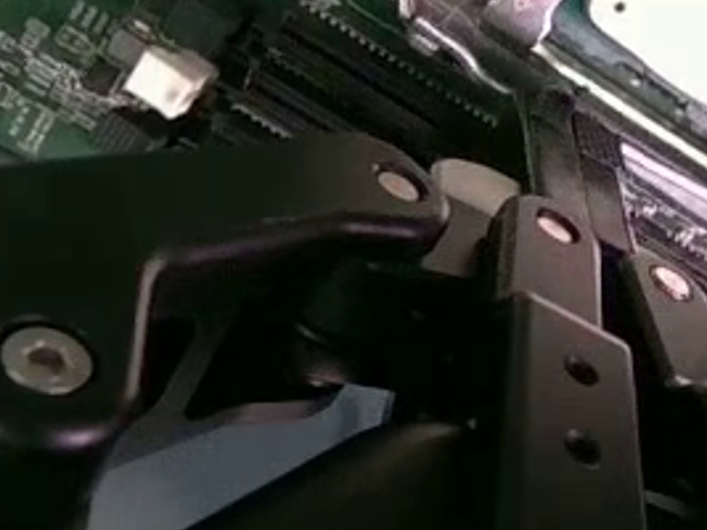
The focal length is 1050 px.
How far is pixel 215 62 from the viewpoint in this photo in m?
0.143

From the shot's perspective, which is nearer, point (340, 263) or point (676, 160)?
point (340, 263)

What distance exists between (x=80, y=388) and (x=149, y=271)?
1.5 centimetres

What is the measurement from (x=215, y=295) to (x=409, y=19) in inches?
2.49

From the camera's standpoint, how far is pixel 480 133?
6.27 inches

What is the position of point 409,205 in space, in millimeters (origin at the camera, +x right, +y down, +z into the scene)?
(6, -6, 112)

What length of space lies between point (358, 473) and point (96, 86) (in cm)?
9.4

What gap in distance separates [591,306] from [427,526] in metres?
0.037

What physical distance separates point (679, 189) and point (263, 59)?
6.8 centimetres

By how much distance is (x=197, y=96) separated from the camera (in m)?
0.148

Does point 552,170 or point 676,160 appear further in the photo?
point 676,160

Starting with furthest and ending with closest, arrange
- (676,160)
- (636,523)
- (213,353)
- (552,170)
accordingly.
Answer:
(676,160) → (552,170) → (213,353) → (636,523)

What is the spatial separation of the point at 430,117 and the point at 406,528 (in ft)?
0.284

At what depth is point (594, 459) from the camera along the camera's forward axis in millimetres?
84

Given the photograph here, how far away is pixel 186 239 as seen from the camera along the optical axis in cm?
9.2

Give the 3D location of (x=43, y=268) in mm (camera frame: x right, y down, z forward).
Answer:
(-23, 0, 83)

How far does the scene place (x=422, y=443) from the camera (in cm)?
8.9

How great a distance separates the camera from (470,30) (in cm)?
14.6

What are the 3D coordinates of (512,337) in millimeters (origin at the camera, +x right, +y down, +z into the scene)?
(14, 7, 94)

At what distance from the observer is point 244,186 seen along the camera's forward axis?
0.102 metres

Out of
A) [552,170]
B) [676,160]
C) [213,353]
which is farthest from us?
[676,160]

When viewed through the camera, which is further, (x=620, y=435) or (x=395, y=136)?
(x=395, y=136)

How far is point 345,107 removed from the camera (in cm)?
15.5
